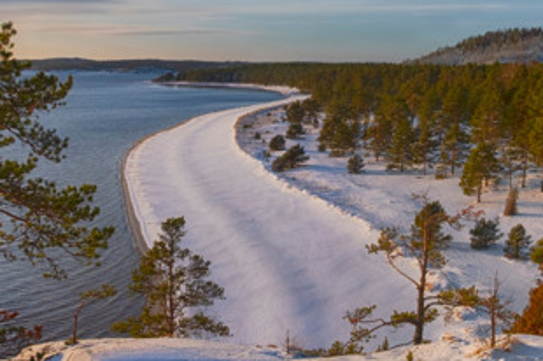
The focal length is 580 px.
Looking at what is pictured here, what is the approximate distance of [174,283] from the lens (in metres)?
23.0

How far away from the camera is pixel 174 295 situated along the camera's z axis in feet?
78.4

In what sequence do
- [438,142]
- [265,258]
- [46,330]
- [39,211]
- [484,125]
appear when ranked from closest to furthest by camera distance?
[39,211]
[46,330]
[265,258]
[484,125]
[438,142]

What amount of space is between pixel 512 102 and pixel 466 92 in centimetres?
938

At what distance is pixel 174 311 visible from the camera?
78.8ft

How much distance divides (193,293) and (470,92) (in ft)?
204

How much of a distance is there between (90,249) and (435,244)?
436 inches

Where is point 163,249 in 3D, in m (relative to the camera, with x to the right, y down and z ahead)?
(-3.99, 2.58, 21.41)

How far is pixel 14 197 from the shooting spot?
1039 centimetres

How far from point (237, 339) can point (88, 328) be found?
7073 millimetres

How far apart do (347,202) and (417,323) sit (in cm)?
3085

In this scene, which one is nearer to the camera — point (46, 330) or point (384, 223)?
point (46, 330)

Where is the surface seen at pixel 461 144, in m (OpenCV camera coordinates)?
(21.71, -4.06, 65.26)

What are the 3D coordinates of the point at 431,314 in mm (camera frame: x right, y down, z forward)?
(4822, 4035, 17107)

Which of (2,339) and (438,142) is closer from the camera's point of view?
(2,339)

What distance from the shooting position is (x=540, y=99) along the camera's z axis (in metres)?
55.9

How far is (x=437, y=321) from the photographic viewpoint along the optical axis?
993 inches

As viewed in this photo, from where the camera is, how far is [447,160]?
61185mm

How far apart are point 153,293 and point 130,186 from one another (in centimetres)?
3049

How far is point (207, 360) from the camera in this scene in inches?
594

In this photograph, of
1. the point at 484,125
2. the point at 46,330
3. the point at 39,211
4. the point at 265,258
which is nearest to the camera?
the point at 39,211

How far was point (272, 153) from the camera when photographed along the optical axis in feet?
235

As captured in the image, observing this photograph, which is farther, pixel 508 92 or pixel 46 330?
pixel 508 92
